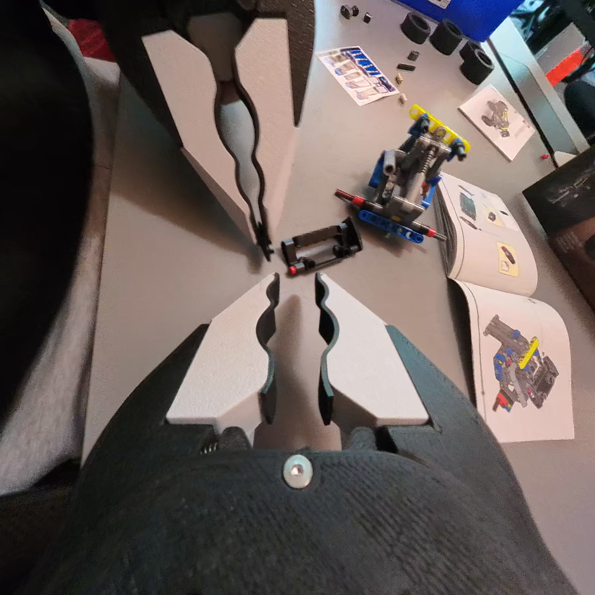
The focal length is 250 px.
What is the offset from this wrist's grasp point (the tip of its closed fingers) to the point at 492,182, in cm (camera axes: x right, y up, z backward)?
(24.3, 12.9, -15.8)

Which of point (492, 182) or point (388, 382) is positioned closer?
point (388, 382)

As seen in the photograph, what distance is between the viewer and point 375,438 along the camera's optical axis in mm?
64

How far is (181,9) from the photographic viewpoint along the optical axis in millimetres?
104

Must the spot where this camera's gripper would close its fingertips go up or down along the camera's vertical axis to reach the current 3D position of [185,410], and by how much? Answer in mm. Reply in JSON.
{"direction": "down", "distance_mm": 44}

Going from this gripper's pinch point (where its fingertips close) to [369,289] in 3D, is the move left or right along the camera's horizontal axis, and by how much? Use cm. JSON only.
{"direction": "right", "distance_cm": 5.6}

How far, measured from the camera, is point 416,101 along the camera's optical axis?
0.32 meters

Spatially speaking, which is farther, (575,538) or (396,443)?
(575,538)

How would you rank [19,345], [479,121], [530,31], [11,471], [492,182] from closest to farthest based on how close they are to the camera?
1. [19,345]
2. [11,471]
3. [492,182]
4. [479,121]
5. [530,31]

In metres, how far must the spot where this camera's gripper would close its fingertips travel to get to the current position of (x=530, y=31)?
5.36

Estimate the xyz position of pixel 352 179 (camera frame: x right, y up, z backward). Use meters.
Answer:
(0.051, 0.108, -0.228)

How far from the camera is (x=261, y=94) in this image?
0.12 m

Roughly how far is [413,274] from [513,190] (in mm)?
243

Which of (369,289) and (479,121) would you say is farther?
(479,121)

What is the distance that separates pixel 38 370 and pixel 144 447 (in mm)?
162

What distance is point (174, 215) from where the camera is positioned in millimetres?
160

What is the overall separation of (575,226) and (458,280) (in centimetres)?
18.7

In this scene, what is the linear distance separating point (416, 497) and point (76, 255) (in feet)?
0.67

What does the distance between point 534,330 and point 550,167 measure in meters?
0.34

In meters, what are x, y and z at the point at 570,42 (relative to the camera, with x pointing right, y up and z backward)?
(1.963, 1.834, -1.798)

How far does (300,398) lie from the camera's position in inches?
5.85

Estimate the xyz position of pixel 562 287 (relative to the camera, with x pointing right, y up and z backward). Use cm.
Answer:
(30.1, 1.2, -28.4)

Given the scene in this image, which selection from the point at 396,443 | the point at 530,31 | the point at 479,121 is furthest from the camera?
the point at 530,31

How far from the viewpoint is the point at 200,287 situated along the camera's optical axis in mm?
151

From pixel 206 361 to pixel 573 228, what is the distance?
41.0 cm

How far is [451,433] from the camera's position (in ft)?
0.20

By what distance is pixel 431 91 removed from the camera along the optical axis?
33.7cm
